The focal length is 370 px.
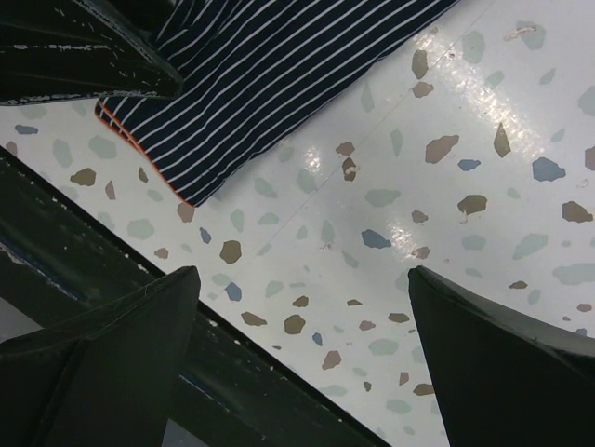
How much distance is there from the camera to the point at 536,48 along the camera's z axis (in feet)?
0.59

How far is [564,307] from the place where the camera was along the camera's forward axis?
0.761 ft

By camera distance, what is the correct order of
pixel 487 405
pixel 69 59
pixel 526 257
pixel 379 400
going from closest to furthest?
1. pixel 487 405
2. pixel 69 59
3. pixel 526 257
4. pixel 379 400

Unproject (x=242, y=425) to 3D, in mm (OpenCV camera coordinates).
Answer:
(-53, 167, 309)

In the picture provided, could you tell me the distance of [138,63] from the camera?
0.513ft

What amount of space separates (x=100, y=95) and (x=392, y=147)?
0.15m

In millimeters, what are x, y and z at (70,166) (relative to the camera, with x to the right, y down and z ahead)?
(-158, -42, 244)

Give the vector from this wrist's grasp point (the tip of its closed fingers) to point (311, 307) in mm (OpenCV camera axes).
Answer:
(6, 38, 111)

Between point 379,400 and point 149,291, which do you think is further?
point 379,400

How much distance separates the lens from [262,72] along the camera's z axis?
0.19 m

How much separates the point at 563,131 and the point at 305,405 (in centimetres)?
25.9

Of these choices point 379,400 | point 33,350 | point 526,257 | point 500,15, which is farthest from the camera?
point 379,400

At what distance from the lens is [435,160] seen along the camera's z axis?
0.21 meters

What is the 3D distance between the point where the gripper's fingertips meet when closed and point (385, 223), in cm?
9.6

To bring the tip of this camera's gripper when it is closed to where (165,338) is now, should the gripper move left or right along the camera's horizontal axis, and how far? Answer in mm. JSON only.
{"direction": "left", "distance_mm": 42}

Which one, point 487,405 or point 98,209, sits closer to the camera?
point 487,405

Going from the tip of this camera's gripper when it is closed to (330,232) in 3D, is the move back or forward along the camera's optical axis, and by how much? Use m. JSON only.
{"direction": "forward", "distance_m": 0.086}

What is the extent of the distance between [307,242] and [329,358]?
0.10 meters

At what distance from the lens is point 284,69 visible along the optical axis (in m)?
0.19

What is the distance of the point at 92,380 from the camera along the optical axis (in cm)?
7.6

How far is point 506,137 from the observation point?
19.8 centimetres

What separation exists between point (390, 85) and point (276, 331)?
18.5 centimetres

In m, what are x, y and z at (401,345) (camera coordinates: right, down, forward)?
(0.069, 0.083, 0.261)

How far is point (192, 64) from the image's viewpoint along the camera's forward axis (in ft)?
0.61

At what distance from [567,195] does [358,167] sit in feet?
0.39

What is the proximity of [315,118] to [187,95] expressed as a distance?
0.07 metres
